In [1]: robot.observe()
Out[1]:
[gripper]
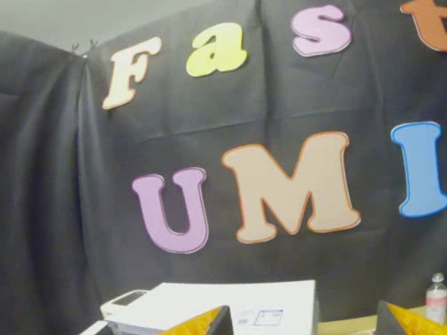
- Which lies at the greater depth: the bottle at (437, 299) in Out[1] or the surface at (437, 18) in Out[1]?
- The surface at (437, 18) in Out[1]
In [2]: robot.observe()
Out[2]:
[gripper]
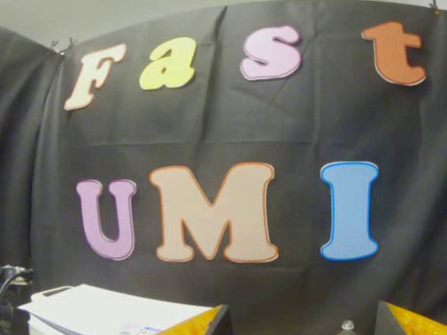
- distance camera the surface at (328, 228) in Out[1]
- 0.734 m
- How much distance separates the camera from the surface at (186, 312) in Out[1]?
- 0.520 m
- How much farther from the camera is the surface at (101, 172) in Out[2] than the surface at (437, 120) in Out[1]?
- 0.288 m
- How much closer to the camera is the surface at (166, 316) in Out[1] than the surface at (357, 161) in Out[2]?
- 0.195 m
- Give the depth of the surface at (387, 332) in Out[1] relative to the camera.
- 0.104 m
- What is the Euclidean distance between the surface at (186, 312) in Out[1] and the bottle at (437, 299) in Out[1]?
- 0.625 m
